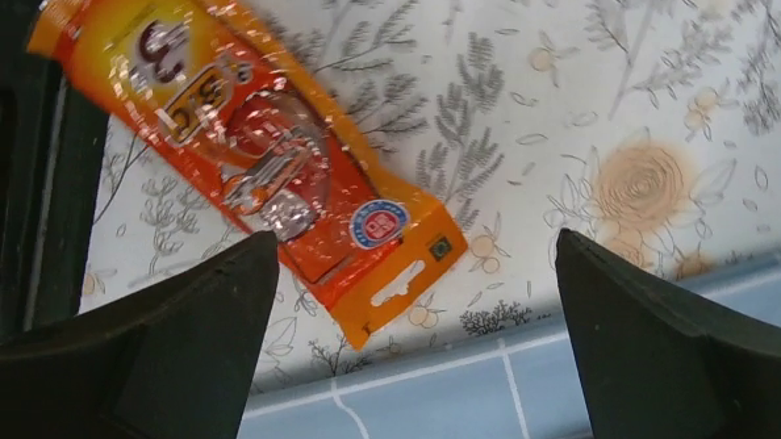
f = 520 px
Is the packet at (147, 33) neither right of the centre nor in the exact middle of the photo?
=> yes
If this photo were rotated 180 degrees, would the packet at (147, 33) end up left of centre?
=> no
